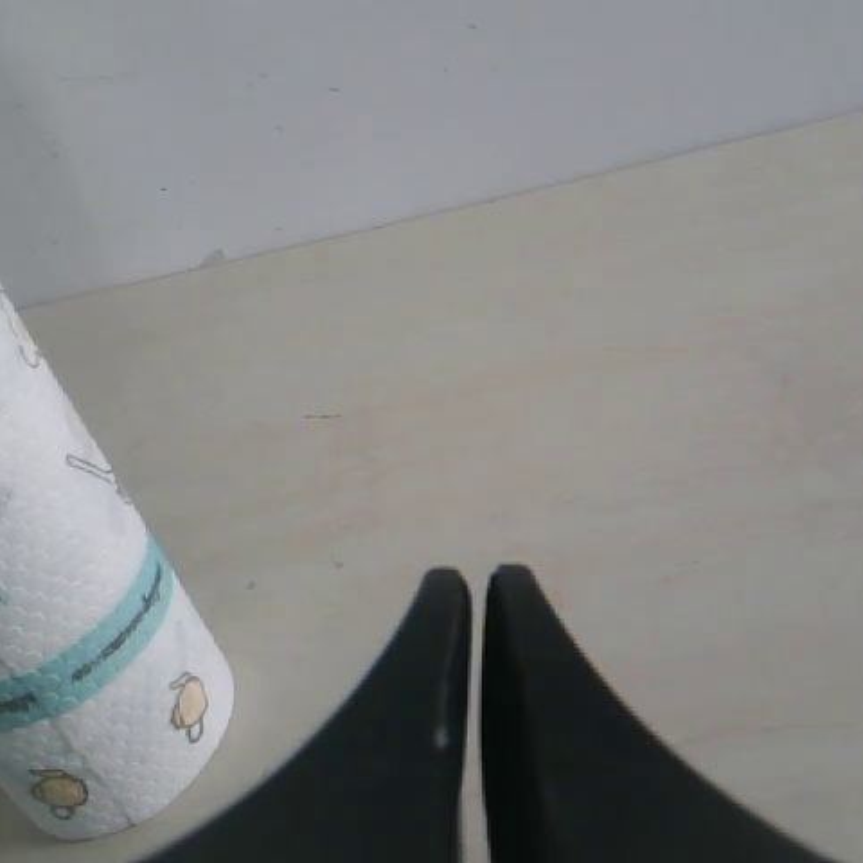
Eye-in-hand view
Query: What distance is the paper towel roll from the camera at? Answer in a sentence.
Result: From the look of it, the paper towel roll is 27.0 cm from the camera.
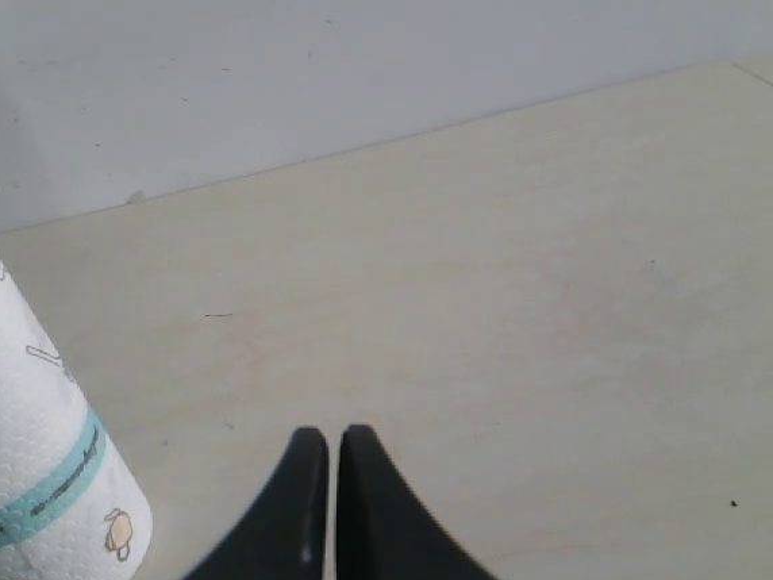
Query: What distance is the paper towel roll from the camera at? Answer in a sentence.
Result: From the look of it, the paper towel roll is 27.2 cm from the camera.
